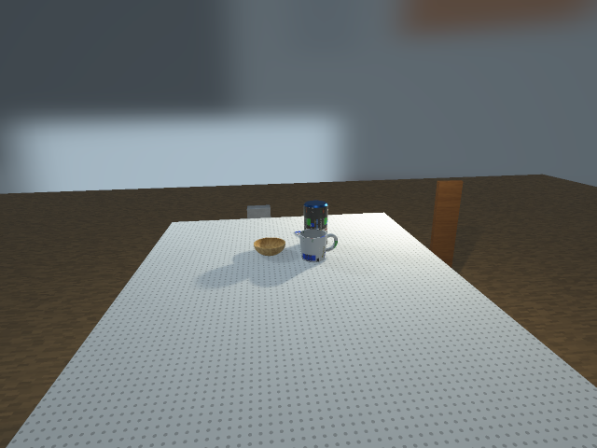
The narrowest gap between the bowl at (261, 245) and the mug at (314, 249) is 46 mm.
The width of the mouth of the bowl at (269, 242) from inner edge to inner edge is 78 mm.
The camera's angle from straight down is 72 degrees.
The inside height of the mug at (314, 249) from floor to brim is 58 mm.
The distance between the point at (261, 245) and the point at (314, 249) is 174 mm.
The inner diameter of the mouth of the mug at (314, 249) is 66 mm.
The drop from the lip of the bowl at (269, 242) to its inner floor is 21 mm.
